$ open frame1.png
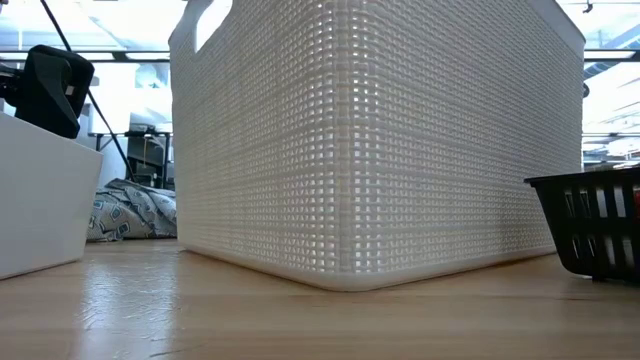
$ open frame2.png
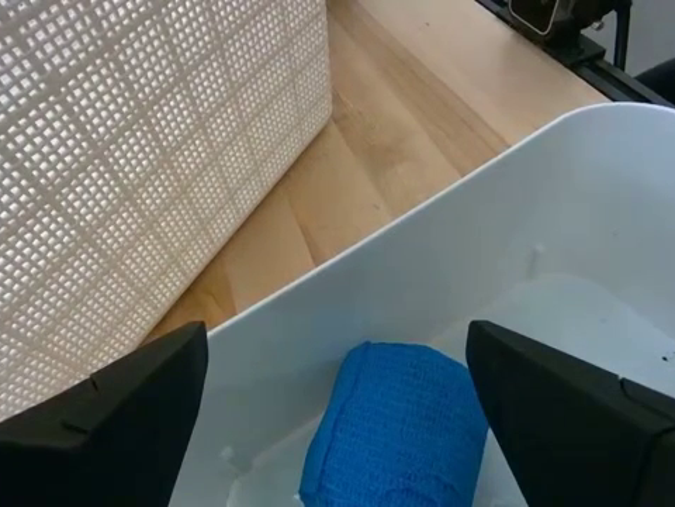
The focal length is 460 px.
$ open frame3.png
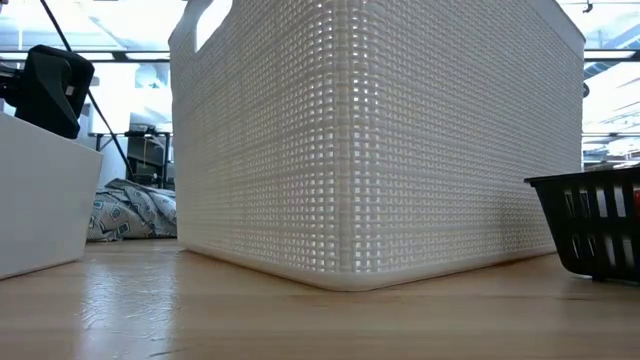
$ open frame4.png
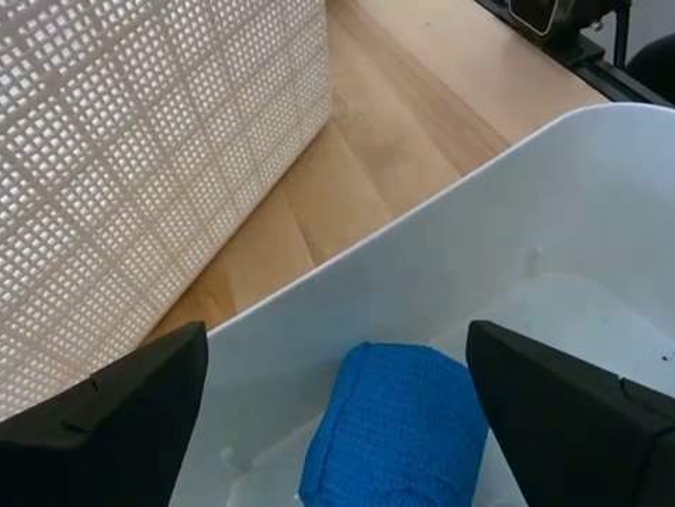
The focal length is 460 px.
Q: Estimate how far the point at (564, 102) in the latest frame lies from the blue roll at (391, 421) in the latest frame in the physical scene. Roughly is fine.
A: around 22 cm
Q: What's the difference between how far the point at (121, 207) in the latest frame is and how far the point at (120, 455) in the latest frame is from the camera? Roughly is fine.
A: around 11 cm
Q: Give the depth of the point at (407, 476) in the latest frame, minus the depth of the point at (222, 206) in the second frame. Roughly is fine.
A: -10 cm
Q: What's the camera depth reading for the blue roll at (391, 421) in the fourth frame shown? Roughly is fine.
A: around 14 cm
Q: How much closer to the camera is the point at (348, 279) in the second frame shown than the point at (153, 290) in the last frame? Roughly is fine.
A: 6 cm
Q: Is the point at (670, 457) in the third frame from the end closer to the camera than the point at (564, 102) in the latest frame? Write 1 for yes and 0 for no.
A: 1
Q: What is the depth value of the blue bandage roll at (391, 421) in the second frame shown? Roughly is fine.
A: around 14 cm
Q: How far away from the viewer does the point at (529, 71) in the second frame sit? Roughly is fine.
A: around 29 cm
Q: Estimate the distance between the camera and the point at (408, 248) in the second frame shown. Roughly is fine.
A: around 15 cm
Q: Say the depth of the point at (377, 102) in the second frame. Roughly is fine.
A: around 30 cm
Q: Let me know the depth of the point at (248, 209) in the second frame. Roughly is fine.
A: around 24 cm
